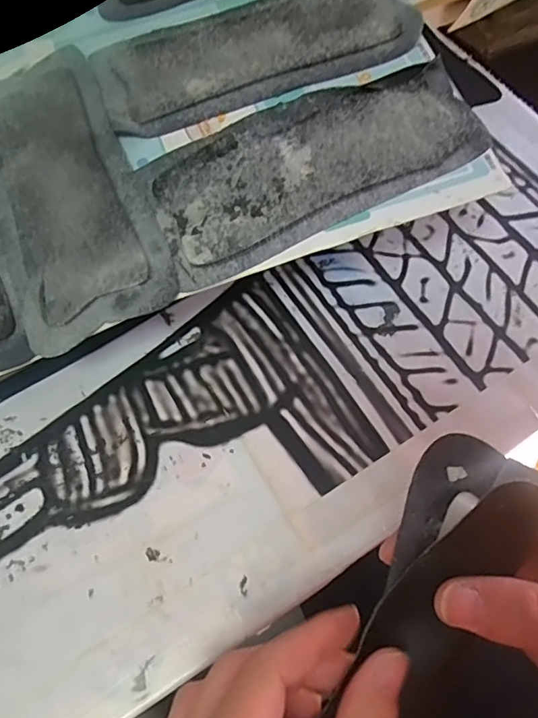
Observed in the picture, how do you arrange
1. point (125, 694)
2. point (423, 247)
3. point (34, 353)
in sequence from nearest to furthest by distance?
point (125, 694)
point (34, 353)
point (423, 247)

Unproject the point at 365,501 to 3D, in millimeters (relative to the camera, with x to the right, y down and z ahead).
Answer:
(58, 86, 309)

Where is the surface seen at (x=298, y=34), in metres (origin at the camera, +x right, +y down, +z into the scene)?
(0.021, -0.234, 0.380)

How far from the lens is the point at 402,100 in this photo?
0.348m

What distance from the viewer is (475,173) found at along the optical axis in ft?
1.090

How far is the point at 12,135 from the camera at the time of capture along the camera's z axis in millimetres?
375

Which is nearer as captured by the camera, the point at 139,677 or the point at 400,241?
the point at 139,677

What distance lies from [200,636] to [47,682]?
80 mm

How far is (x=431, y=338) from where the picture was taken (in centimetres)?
36.6

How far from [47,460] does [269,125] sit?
0.256 m

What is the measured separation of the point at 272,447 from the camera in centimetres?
32.5

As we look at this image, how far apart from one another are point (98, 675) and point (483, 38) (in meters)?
2.400

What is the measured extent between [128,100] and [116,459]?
24.6 centimetres

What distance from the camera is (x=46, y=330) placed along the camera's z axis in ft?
1.026

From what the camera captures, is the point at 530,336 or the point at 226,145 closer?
the point at 226,145

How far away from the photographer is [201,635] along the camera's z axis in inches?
10.89

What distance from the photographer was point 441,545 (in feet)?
0.606

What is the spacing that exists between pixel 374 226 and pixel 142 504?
0.217 meters

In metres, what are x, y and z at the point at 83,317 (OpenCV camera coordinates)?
(-0.110, -0.024, 0.310)

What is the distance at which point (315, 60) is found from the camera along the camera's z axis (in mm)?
370

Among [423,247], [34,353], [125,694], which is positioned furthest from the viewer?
[423,247]

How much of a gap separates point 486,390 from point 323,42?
0.885 feet

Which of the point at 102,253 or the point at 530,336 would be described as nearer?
the point at 102,253
